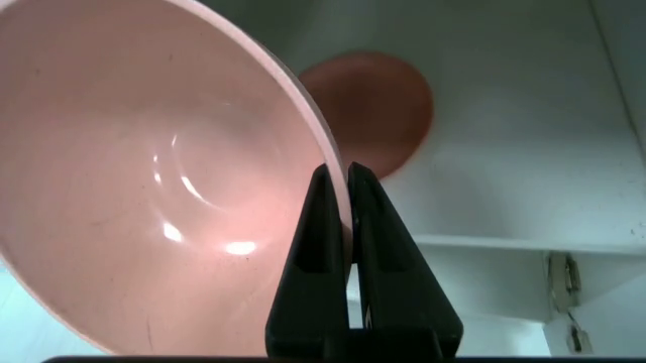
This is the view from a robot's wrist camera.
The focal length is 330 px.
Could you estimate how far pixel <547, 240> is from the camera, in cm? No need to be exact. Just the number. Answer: 21
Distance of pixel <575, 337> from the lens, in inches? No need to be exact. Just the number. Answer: 13
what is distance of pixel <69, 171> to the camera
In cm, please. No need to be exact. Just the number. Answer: 15
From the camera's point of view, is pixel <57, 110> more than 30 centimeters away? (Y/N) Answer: N
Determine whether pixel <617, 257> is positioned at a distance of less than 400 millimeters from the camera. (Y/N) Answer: Y
